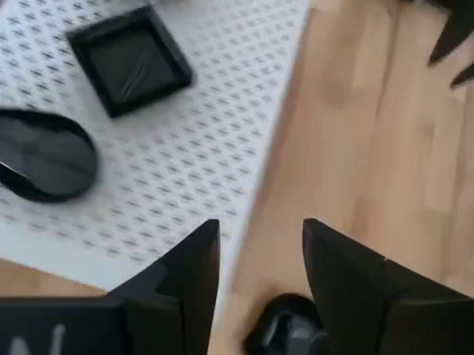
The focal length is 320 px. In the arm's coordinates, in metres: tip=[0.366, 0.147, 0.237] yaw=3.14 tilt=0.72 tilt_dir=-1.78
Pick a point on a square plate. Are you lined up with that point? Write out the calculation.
Square plate: at (134, 63)
Going straight down, the gripper lands at: (204, 278)
Offset right in the image ~ -0.063 m
Offset up in the image ~ 0.124 m
Image right, in the arm's axes = (cos(yaw), sin(yaw)) = (cos(3.14), sin(3.14)) = (-1.000, 0.002)
Image up, in the arm's axes = (-sin(yaw), cos(yaw)) = (-0.002, -1.000)
Move = offset right * image right + offset up * image up = -0.063 * (-1.000, 0.002) + 0.124 * (-0.002, -1.000) = (0.063, -0.124) m
Target = tip + move = (0.366, 0.147) + (0.063, -0.124) = (0.429, 0.023) m
Length of the move = sqrt(0.063**2 + (-0.124)**2) = 0.139 m
Lined up (within 0.02 m)? 0.139 >= 0.02, so no
